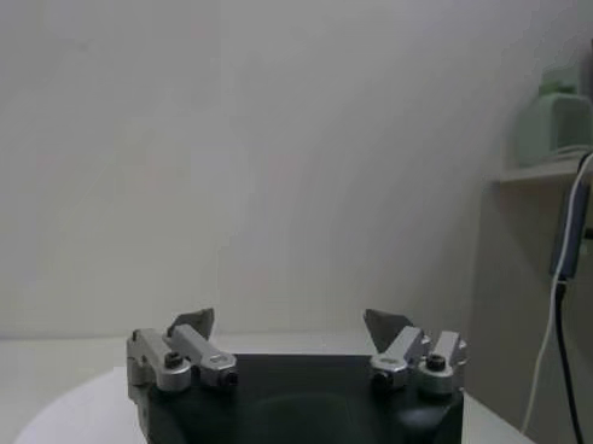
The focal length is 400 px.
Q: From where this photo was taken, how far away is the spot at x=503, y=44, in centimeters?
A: approximately 78.3 cm
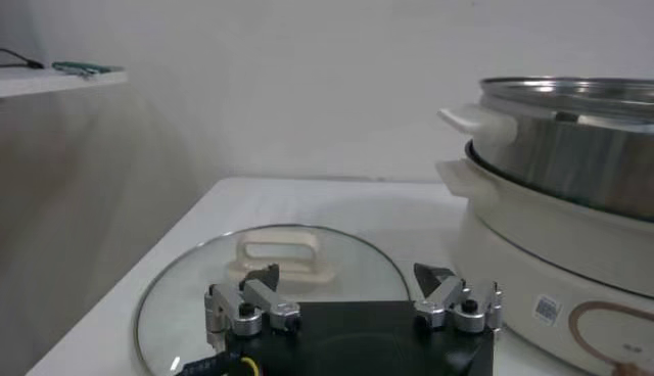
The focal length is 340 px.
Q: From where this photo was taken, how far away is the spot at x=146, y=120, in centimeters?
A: approximately 65.6 cm
